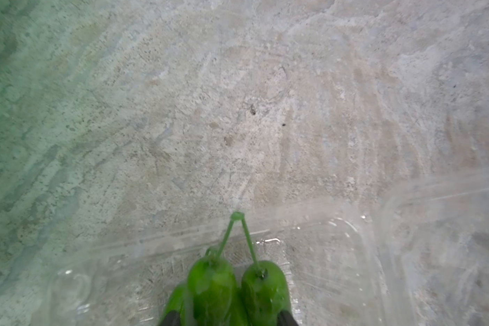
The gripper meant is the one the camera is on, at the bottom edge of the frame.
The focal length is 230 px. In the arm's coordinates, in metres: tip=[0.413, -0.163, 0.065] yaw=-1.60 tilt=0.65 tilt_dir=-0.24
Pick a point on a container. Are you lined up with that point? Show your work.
Container: pixel (431, 302)
Going straight down, the gripper lands at: (226, 312)
Gap right in the image ~ 0.146 m
Gap up in the image ~ -0.014 m, after correcting for the viewing angle (in raw pixels, the point is above the landing spot)
Image right, in the arm's axes = (cos(yaw), sin(yaw)) = (cos(-1.60), sin(-1.60)) = (-0.029, -1.000)
Image up, in the arm's axes = (-sin(yaw), cos(yaw)) = (1.000, -0.029)
Move = gap right * image right + gap up * image up = 0.146 * (-0.029, -1.000) + (-0.014) * (1.000, -0.029) = (-0.018, -0.146) m
Target = tip + move = (0.413, -0.163) + (-0.018, -0.146) = (0.395, -0.309) m
Length of the move = sqrt((-0.018)**2 + (-0.146)**2) = 0.147 m
Lined up (within 0.02 m)? 0.147 >= 0.02, so no
